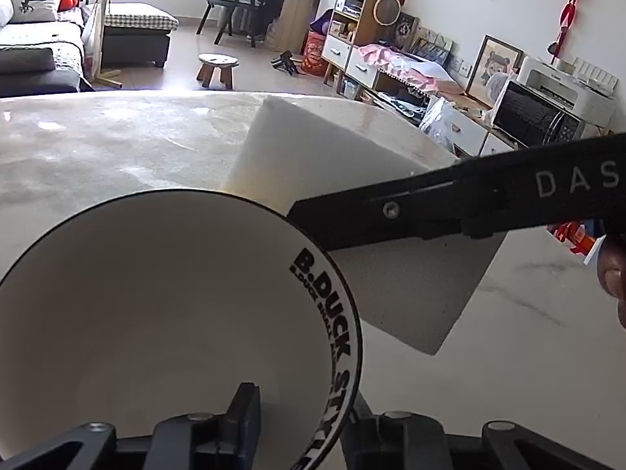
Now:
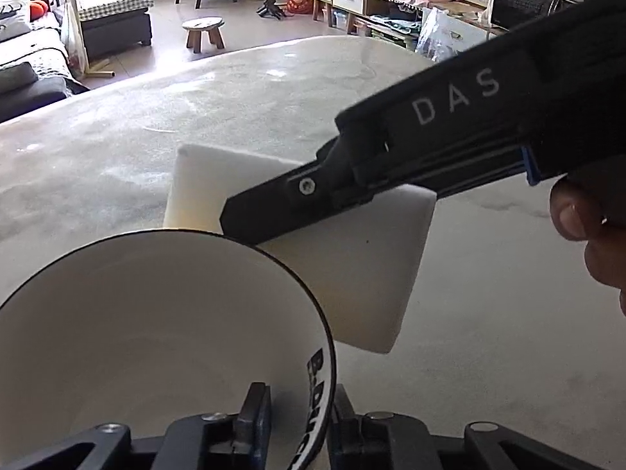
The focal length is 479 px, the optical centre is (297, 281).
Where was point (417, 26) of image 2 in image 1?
[421, 112]
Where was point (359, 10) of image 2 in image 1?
[369, 84]
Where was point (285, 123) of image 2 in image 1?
hidden
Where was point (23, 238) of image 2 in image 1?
[34, 207]
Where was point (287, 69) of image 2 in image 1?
hidden
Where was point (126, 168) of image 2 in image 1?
[146, 171]
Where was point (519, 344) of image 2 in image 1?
[488, 407]
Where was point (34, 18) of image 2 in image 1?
[62, 8]
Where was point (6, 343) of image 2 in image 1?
[36, 286]
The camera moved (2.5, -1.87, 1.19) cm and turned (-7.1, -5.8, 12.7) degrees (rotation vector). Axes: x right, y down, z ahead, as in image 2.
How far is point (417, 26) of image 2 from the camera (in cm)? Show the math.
In image 1: (421, 112)
Lens distortion: too large to triangulate
Depth by eye ≈ 235.2 cm
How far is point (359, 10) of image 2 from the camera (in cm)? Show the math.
In image 1: (369, 84)
Lens distortion: too large to triangulate
Depth by eye ≈ 271.3 cm
